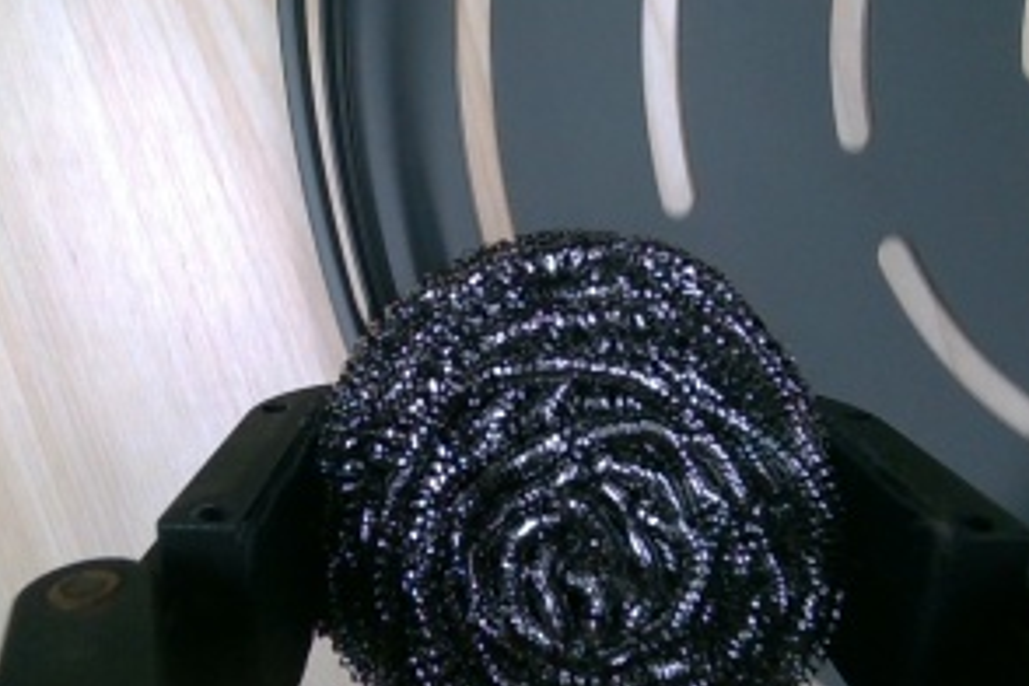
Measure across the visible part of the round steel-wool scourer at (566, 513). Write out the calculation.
True size ≈ 5.0 cm
Opposite edges: (338, 519), (835, 508)
Size in pixels = sqrt((835 - 338)^2 + (519 - 508)^2) = 497 px
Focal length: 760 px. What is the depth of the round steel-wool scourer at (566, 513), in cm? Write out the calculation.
Distance from the camera = focal length * true size / size in pixels = 760 * 5.0 / 497 = 7.6 cm
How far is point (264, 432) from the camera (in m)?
0.087
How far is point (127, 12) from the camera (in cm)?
16.7
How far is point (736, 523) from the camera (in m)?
0.073
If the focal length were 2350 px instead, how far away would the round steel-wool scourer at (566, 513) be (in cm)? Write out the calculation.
Distance from the camera = focal length * true size / size in pixels = 2350 * 5.0 / 497 = 23.6 cm
